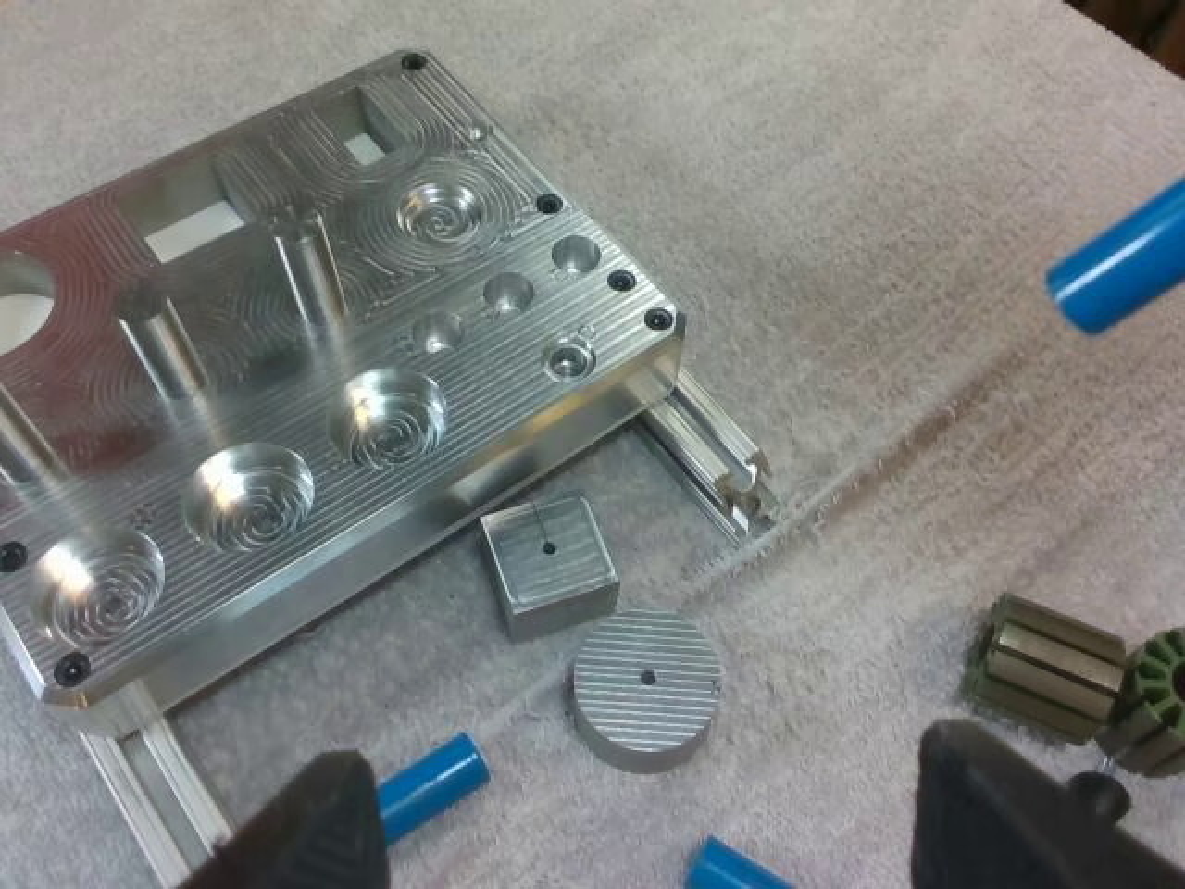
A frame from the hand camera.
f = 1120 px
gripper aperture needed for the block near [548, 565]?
Probably around 4.2 cm.

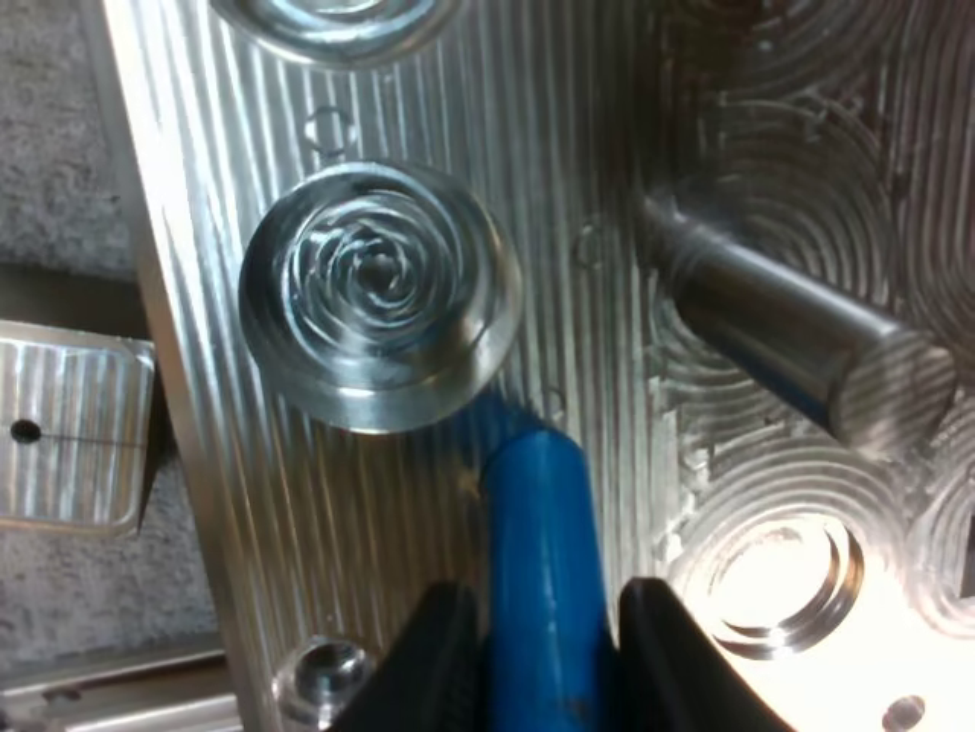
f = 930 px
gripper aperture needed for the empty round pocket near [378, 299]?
Probably around 4.1 cm.

